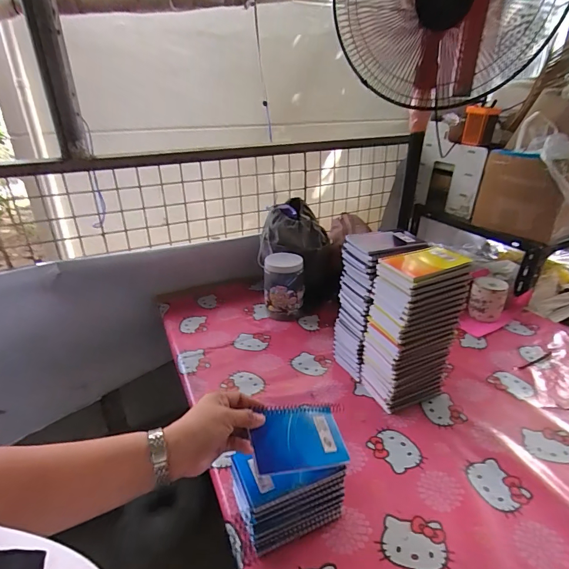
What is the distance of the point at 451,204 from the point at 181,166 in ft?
2.802

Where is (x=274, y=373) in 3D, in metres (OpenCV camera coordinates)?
(-0.022, 0.188, 0.790)

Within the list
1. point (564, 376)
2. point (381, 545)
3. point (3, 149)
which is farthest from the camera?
point (3, 149)

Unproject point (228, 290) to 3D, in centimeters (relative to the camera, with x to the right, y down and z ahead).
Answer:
(-16.9, 1.7, 112.3)

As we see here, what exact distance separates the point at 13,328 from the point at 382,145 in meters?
1.220

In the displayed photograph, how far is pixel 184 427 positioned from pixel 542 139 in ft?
3.632

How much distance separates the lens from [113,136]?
7.064 ft

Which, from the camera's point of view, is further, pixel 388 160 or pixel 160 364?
pixel 388 160

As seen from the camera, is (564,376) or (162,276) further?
(162,276)

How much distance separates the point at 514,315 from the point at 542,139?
0.468 metres

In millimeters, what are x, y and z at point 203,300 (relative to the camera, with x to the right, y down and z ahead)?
(-230, 44, 1054)

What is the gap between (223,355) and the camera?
847mm

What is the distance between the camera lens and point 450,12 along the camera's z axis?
68.5 centimetres

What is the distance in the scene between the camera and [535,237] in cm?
100.4

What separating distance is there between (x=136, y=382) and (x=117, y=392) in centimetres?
5.5

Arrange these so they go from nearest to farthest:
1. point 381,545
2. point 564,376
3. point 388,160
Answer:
point 381,545 < point 564,376 < point 388,160

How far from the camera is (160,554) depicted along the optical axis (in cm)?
113.2

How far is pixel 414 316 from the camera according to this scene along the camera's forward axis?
59.4 centimetres

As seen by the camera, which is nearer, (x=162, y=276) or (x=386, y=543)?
(x=386, y=543)

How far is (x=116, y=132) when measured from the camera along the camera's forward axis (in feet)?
7.041

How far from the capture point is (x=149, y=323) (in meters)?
1.064

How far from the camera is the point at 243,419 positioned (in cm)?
45.6

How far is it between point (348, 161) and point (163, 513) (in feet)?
4.109
